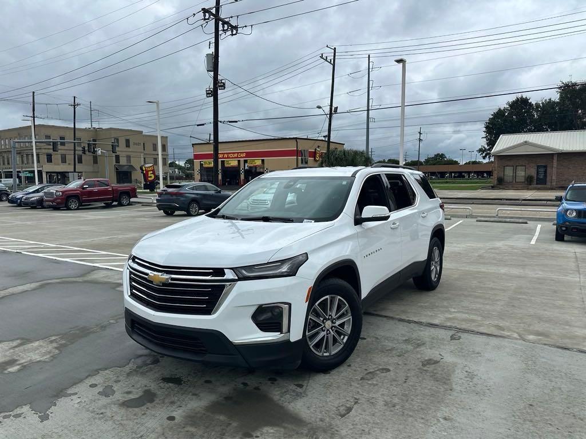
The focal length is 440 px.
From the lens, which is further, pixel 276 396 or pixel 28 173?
pixel 28 173

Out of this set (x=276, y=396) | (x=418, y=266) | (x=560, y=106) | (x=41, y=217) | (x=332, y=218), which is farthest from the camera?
(x=560, y=106)

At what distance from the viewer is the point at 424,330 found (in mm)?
4859

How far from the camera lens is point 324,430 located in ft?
9.77

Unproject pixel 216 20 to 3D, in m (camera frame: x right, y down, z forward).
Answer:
(-4.51, -11.75, 25.75)

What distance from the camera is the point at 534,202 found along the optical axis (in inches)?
1043

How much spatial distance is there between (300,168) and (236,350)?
3120mm

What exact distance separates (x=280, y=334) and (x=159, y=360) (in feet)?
5.08

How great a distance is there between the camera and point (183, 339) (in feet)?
10.7

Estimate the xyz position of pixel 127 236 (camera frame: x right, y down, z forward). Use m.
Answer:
(-5.03, 0.51, 13.27)

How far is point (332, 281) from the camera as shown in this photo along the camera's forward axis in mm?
3732

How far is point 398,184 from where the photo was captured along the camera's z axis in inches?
228

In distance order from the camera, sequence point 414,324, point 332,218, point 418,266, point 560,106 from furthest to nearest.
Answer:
point 560,106, point 418,266, point 414,324, point 332,218

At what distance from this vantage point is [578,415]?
3121mm

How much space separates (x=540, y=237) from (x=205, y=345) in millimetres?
12370

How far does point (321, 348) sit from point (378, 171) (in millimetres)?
2425

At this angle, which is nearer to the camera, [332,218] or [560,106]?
[332,218]

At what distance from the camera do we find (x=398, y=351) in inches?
168

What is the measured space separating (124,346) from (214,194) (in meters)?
17.4

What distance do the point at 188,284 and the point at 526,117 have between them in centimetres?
8150

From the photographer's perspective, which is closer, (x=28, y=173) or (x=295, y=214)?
(x=295, y=214)

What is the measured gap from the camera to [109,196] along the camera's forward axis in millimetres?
27219

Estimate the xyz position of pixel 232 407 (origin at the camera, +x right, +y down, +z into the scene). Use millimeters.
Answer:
(-459, 1416, 3283)
